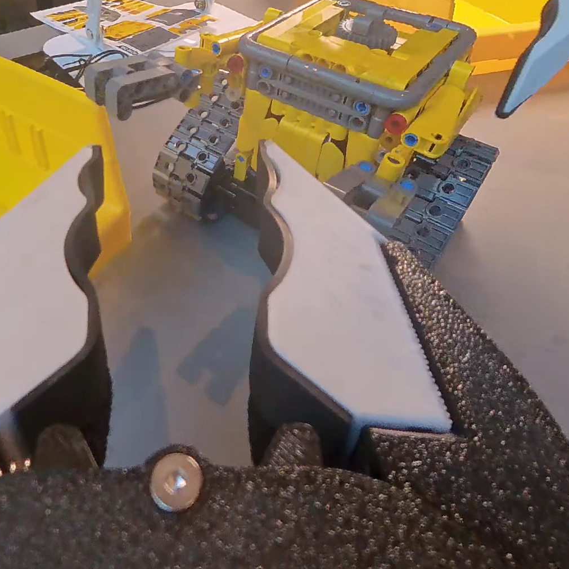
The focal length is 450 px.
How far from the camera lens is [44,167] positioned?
0.694 ft

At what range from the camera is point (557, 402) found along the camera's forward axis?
0.249 m

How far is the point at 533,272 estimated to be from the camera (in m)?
0.298

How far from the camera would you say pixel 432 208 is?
22.2 cm

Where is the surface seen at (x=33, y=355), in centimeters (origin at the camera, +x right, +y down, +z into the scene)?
(-4.0, 1.1, 6.7)

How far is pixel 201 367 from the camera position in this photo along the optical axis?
8.79 inches

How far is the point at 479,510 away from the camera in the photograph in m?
0.066

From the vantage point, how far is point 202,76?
0.194 metres

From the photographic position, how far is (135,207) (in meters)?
0.276

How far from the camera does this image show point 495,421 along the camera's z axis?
75mm
